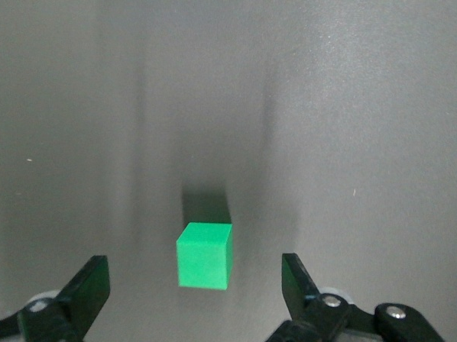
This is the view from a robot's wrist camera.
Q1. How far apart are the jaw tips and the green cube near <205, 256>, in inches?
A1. 1.3in

